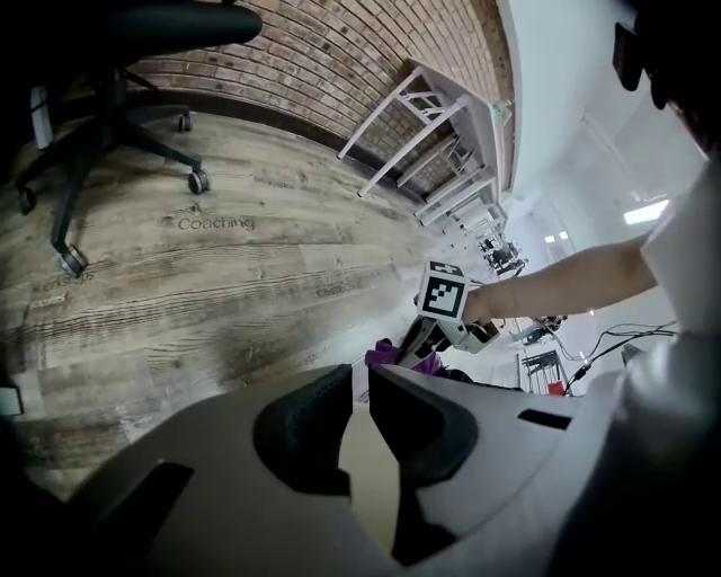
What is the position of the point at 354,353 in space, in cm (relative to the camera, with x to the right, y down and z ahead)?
(-2.1, 20.9, 48.0)

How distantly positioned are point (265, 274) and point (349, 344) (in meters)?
0.303

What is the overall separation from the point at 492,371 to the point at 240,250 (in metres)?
2.053

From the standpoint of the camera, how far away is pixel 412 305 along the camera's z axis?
0.793 m

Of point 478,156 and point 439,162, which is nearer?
point 478,156

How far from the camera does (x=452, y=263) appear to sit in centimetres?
162.9

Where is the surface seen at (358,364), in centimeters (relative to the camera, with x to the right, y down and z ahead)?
(-0.8, 24.3, 47.4)

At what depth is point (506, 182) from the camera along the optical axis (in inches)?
86.75

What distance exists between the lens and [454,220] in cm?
305.8

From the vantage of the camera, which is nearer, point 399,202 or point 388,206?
point 388,206

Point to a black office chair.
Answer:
(103, 69)

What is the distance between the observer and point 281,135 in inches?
26.69

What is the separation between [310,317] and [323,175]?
2.329 feet

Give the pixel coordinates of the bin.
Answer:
(371,479)

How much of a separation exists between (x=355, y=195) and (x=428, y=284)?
2.668ft

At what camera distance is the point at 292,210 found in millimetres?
544

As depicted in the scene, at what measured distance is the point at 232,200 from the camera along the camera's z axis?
407 mm

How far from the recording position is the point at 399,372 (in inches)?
3.50

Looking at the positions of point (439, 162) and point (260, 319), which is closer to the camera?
point (260, 319)
